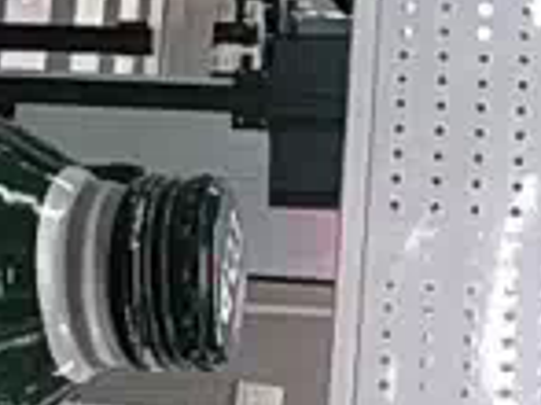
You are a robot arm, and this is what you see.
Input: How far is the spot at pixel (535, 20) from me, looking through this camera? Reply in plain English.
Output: The spot at pixel (535, 20) appears at a camera distance of 52.3 cm.
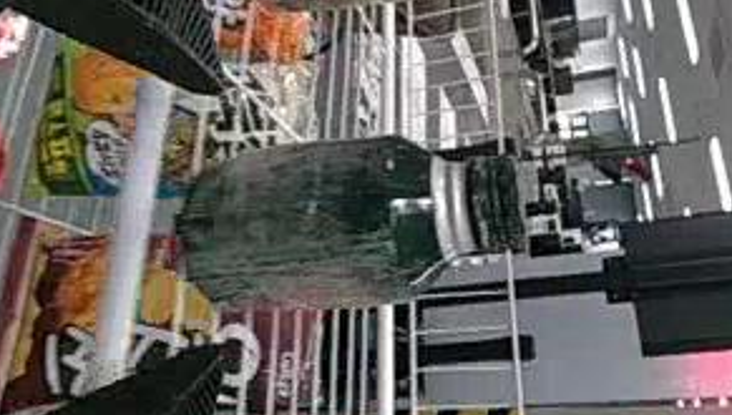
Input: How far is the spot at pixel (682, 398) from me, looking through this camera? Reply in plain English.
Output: The spot at pixel (682, 398) appears at a camera distance of 168.2 cm.
